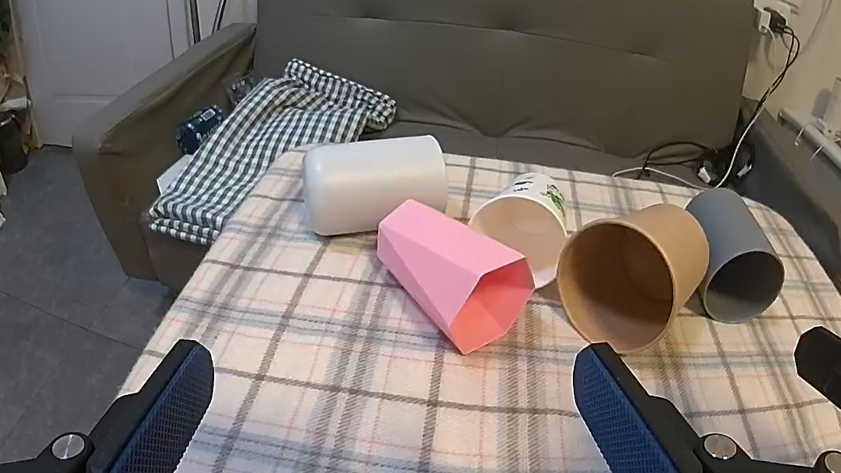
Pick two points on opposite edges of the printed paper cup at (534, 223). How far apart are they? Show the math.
Actual span ≈ 5.7 cm
Endpoints: (500, 192), (561, 248)
Span in the image = sqrt((561 - 500)^2 + (248 - 192)^2) = 83 px
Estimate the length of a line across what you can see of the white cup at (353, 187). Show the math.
Actual span ≈ 10.5 cm
Endpoints: (303, 193), (445, 177)
Span in the image = sqrt((445 - 303)^2 + (193 - 177)^2) = 143 px
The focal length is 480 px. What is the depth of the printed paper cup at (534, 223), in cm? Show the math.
Depth = focal length * actual span / span in the image = 480 * 5.7 / 83 = 33.0 cm
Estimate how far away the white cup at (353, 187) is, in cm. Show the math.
Depth = focal length * actual span / span in the image = 480 * 10.5 / 143 = 35.2 cm
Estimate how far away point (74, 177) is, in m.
1.427
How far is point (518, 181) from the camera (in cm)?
34.9
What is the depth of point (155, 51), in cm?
129.0
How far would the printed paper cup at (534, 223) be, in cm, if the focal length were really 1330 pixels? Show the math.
Depth = focal length * actual span / span in the image = 1330 * 5.7 / 83 = 91.3 cm
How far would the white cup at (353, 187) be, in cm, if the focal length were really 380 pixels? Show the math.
Depth = focal length * actual span / span in the image = 380 * 10.5 / 143 = 27.9 cm
